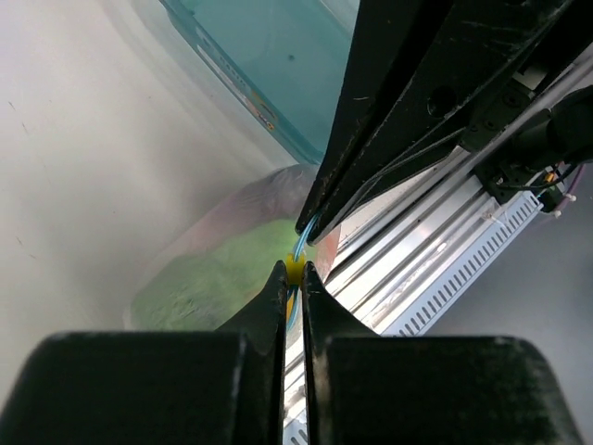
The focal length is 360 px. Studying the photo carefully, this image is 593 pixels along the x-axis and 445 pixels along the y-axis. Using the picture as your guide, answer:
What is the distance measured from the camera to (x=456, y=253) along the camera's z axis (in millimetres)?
491

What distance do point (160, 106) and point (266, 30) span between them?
0.570 feet

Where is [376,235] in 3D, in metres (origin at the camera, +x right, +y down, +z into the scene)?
(0.098, 0.013, 0.462)

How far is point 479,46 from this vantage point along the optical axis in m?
0.093

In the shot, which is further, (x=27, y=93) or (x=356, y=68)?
(x=27, y=93)

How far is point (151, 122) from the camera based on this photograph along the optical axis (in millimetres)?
417

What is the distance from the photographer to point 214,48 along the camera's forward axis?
14.22 inches

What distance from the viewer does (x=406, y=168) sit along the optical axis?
0.150 m

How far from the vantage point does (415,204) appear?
0.488 meters

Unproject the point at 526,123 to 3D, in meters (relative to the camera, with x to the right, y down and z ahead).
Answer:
(0.342, -0.153, 0.540)

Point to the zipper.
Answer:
(302, 243)

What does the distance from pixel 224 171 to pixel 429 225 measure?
0.277 meters

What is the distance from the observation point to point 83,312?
36.9 centimetres

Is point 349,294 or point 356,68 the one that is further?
point 349,294

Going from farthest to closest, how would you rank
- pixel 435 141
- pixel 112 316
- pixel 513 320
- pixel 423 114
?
pixel 513 320
pixel 112 316
pixel 435 141
pixel 423 114

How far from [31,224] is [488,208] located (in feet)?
1.879

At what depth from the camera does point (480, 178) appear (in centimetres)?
52.7

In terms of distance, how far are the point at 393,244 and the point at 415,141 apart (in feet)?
1.201
